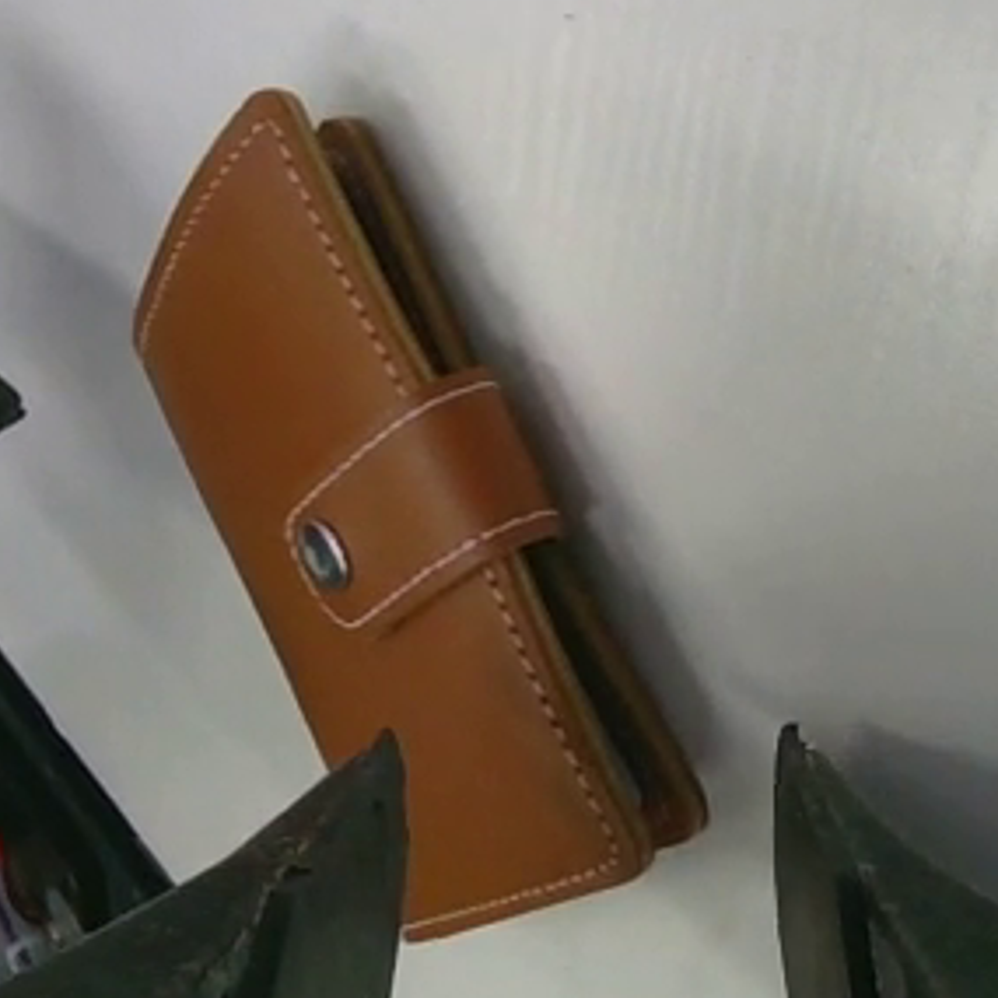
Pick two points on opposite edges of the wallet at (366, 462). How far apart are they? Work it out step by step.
Physical size ≈ 10.3 cm
Opposite edges: (216, 144), (570, 895)
Size in the image = √((570 − 216)² + (895 − 144)²) = 830 px
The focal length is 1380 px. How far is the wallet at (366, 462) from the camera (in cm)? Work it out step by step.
Depth = focal length × physical size ÷ size in the image = 1380 × 10.3 ÷ 830 = 17.1 cm
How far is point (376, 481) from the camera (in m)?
0.165
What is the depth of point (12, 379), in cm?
32.6
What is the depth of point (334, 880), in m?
0.113
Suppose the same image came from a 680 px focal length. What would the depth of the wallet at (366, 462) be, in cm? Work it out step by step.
Depth = focal length × physical size ÷ size in the image = 680 × 10.3 ÷ 830 = 8.4 cm
